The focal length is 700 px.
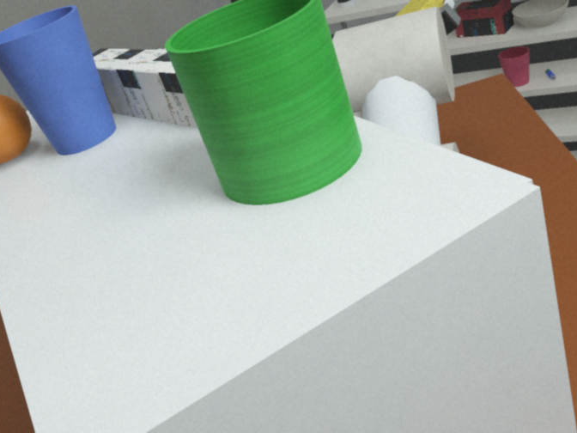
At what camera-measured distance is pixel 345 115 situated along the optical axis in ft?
1.246

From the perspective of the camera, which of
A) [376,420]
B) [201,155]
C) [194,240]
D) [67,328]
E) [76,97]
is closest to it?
[376,420]

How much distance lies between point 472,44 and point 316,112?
1.633 m

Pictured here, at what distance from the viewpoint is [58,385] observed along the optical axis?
30.0 centimetres

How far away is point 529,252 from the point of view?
327 mm

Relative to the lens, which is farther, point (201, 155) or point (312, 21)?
point (201, 155)

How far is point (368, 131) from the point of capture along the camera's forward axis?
1.375 ft

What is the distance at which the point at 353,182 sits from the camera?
0.373 meters

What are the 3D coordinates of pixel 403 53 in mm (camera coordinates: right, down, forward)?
(104, -147, 640)

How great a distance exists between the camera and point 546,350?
1.173 feet

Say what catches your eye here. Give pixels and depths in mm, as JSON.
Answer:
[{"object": "mug", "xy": [267, 98], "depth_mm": 348}, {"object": "cup", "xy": [56, 78], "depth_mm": 514}]

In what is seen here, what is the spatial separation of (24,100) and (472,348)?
0.381 meters

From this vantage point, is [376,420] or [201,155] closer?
[376,420]

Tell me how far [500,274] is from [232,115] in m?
0.150

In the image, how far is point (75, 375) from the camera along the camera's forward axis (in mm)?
303

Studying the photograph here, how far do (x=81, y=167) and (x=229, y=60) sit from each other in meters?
0.226

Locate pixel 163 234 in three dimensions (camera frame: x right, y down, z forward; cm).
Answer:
(-7.0, 1.0, 38.9)

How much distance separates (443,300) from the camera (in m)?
0.311
